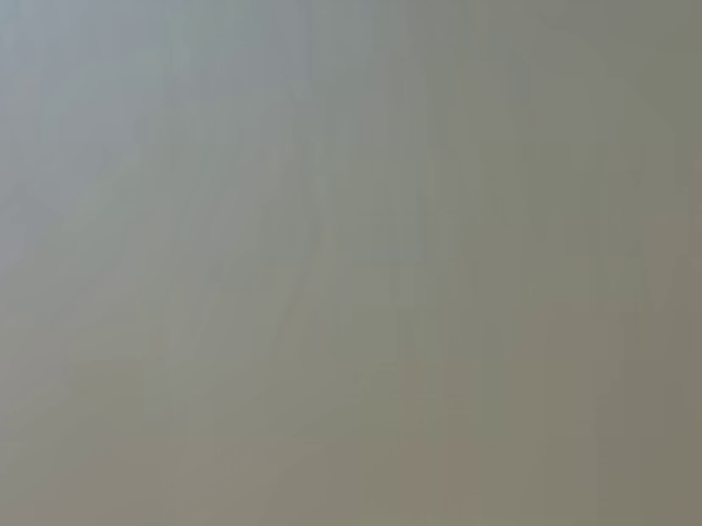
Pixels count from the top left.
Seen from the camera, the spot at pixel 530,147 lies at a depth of 62.8 centimetres.
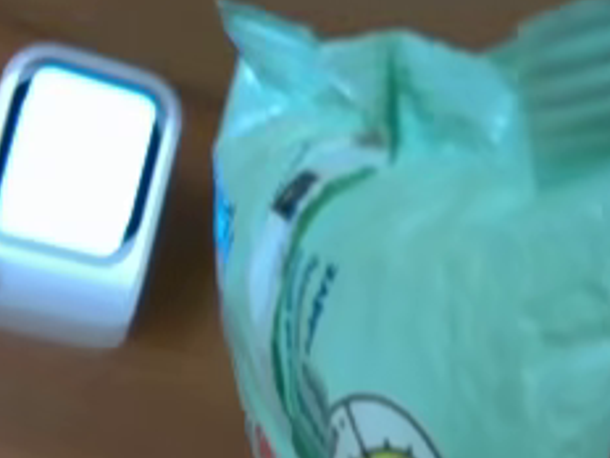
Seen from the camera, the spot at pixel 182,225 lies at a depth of 54.0 centimetres.
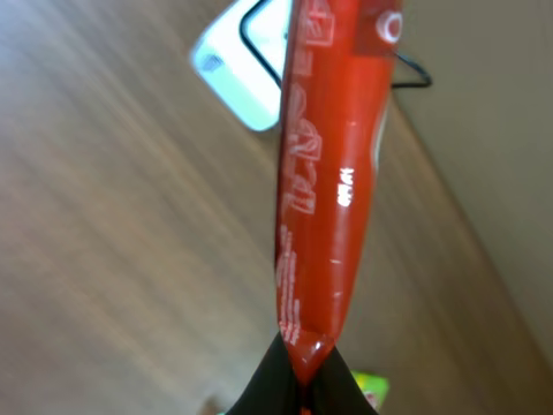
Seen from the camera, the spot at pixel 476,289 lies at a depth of 50.4 centimetres.
